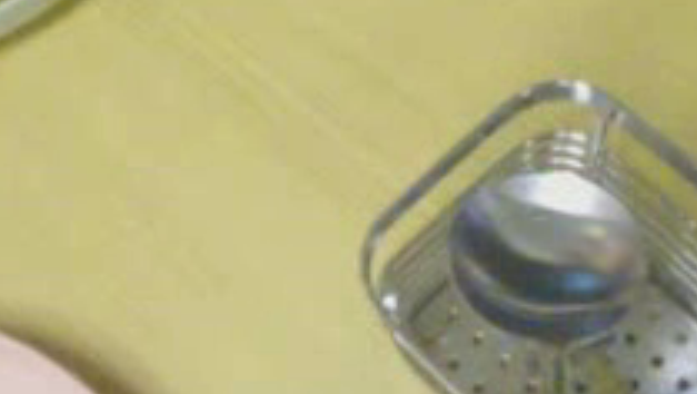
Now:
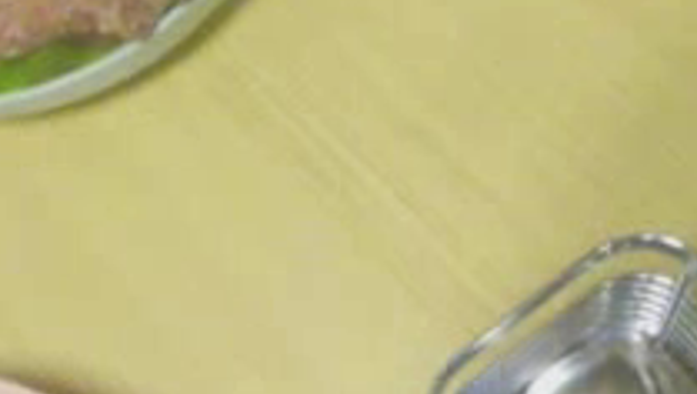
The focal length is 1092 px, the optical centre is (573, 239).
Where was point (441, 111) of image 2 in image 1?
[348, 21]
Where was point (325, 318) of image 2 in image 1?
[252, 226]
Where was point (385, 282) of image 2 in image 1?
[308, 186]
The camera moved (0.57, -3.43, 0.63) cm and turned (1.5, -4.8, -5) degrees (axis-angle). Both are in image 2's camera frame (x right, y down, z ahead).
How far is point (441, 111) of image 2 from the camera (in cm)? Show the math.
Match in image 1: (348, 21)
Lens distortion: too large to triangulate
Depth ≈ 38.9 cm
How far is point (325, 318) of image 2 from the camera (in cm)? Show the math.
Match in image 1: (252, 226)
Lens distortion: too large to triangulate
Depth ≈ 35.8 cm
